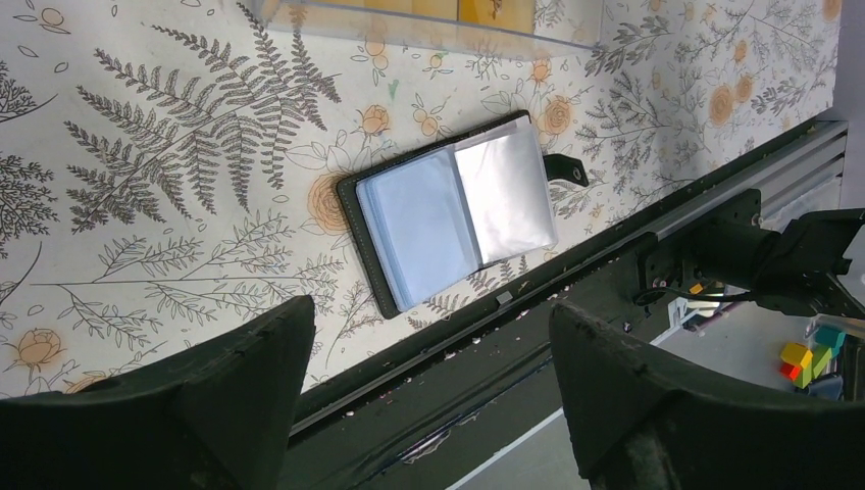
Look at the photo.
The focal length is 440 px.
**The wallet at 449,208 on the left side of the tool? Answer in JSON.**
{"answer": false}

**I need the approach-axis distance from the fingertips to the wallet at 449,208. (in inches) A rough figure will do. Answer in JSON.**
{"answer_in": 5}

